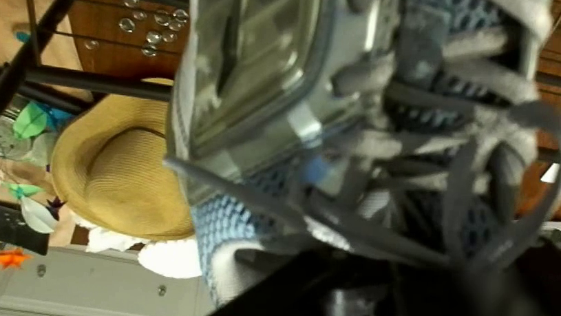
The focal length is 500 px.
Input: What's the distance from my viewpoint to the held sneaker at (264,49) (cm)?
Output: 11.2
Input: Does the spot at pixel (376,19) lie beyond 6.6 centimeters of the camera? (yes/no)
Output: Yes.
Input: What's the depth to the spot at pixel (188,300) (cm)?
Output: 210.3
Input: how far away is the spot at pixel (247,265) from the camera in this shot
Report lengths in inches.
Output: 5.2
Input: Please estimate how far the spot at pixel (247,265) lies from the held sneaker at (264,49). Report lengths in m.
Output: 0.055
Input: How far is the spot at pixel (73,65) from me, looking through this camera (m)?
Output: 0.760
